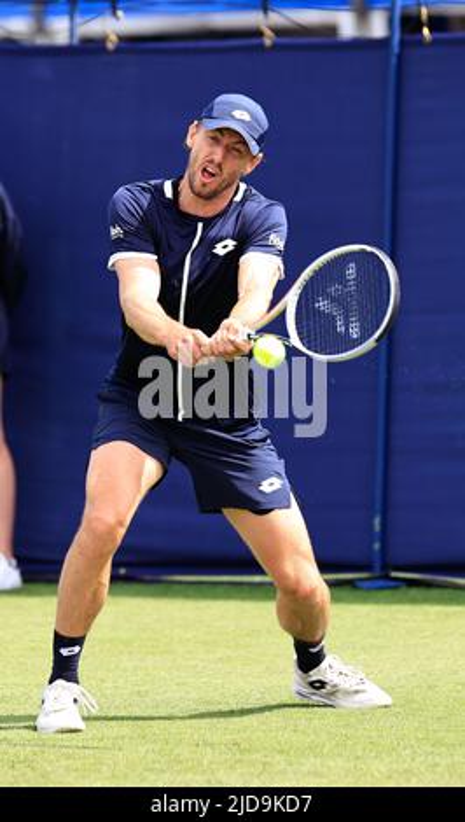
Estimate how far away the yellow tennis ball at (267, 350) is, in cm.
1221.1
